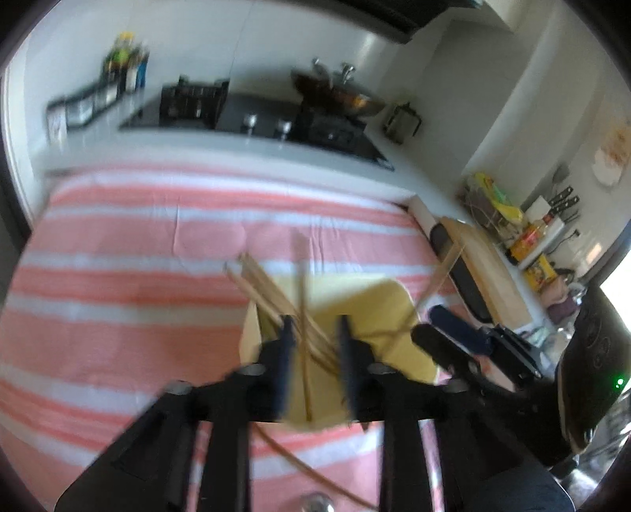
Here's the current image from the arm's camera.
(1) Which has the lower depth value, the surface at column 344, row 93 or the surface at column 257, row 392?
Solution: The surface at column 257, row 392.
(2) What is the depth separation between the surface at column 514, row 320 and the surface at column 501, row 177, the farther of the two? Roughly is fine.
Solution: About 28 cm.
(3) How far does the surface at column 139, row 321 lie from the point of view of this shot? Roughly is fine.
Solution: About 23 cm.
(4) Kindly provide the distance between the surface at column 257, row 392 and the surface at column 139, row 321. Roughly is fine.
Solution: About 25 cm.
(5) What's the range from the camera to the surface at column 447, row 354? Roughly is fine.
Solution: About 13 cm.
